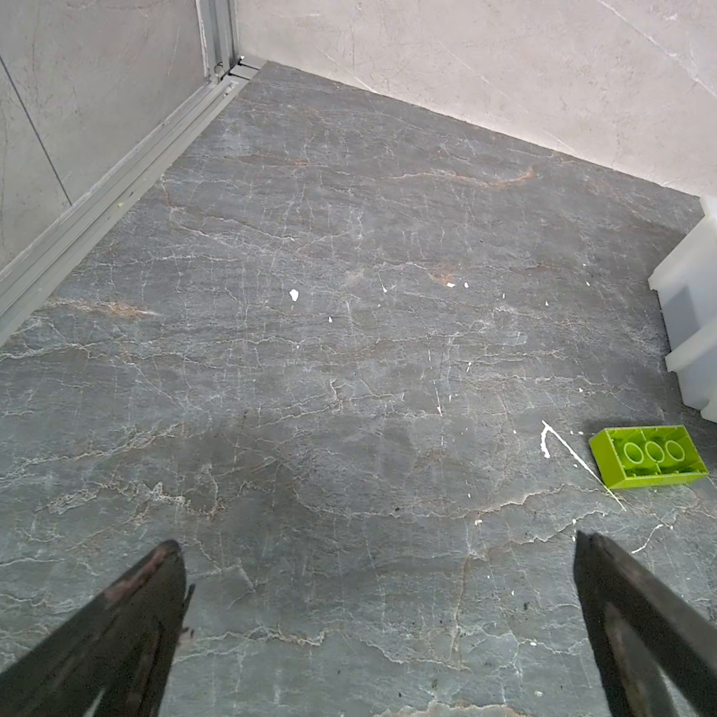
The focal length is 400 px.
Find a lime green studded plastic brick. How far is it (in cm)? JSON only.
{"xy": [643, 456], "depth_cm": 25.9}
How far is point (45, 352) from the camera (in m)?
0.245
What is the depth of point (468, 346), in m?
0.307
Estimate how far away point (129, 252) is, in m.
0.298
